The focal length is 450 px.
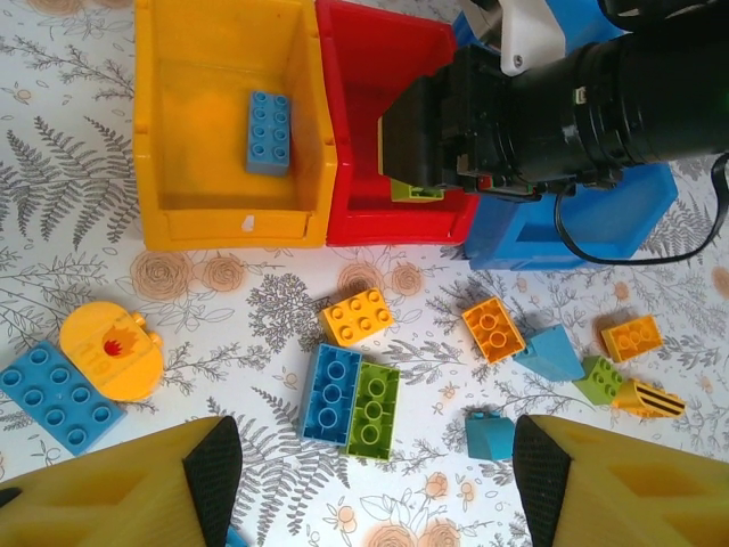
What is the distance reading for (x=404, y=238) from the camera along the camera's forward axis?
34.8cm

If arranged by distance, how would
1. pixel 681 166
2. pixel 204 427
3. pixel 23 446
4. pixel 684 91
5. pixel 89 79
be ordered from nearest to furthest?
pixel 204 427 → pixel 684 91 → pixel 23 446 → pixel 89 79 → pixel 681 166

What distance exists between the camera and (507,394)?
0.377m

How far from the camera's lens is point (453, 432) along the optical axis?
0.350 m

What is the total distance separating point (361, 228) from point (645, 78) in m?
0.200

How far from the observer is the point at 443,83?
0.232m

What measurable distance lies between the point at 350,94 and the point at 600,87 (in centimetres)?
26.5

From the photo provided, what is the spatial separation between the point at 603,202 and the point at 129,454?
1.438ft

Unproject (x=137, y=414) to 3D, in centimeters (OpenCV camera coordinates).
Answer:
(-14.6, 8.8, 27.8)

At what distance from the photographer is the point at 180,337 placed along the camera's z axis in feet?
0.985

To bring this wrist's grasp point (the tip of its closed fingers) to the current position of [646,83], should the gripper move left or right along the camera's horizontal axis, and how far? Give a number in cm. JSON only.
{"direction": "right", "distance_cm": 10.6}

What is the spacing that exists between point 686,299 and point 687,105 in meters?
0.420

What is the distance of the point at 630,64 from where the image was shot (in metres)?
0.174

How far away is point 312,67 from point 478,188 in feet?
0.519

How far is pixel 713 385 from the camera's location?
47.0 centimetres

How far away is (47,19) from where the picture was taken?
33.1 cm

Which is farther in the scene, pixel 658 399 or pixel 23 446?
pixel 658 399

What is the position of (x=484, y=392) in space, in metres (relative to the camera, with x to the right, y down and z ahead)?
(0.097, 0.099, 0.370)

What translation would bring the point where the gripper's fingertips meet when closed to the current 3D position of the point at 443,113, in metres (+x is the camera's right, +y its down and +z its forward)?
(0.036, -0.114, 0.126)

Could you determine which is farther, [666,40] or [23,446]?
[23,446]

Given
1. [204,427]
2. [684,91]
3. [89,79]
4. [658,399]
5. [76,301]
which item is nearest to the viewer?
[204,427]

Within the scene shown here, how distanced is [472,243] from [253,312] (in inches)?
7.48

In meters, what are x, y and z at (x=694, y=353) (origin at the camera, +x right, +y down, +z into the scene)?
(0.352, 0.086, 0.474)

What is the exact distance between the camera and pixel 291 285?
0.338 metres

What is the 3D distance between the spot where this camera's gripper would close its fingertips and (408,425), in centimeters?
26.0

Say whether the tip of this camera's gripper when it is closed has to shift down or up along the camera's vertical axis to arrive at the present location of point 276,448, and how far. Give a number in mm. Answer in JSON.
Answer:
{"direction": "down", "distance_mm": 84}

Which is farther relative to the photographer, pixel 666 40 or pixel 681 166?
pixel 681 166
